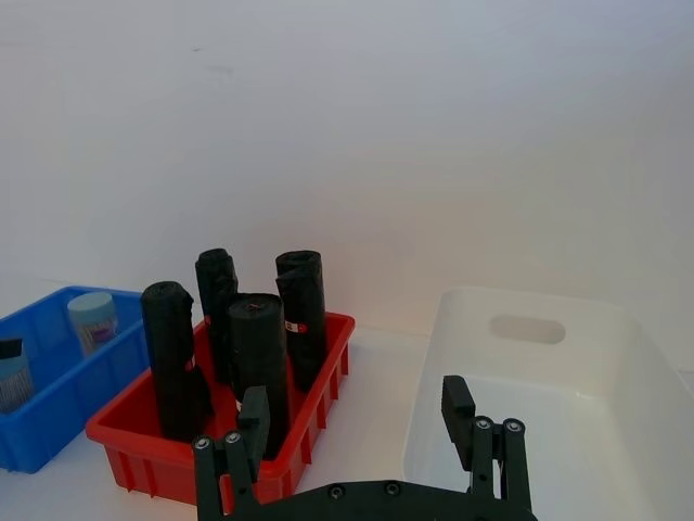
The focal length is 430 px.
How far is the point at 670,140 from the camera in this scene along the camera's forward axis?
43.7cm

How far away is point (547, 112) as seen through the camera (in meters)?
0.46

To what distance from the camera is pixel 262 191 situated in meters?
0.59

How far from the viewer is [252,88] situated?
21.40 inches

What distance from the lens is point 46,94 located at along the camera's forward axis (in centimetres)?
62.8

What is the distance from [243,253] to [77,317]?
0.23m

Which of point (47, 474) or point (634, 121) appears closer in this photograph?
point (47, 474)

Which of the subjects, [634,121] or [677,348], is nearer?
[634,121]

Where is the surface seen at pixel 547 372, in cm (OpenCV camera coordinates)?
(22.6, 12.5, 47.5)

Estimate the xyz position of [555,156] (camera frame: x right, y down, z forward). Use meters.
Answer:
(0.234, -0.116, 0.473)

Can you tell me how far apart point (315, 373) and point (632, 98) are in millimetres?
439

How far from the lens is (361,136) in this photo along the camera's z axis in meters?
0.53

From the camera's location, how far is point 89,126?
62.9 cm

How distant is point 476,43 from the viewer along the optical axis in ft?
1.50

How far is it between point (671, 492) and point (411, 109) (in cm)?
42.7

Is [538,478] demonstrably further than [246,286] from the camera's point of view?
No

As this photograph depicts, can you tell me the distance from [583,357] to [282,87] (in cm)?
47.0

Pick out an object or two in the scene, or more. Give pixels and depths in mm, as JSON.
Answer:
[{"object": "white box", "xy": [564, 359], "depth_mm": 465}]
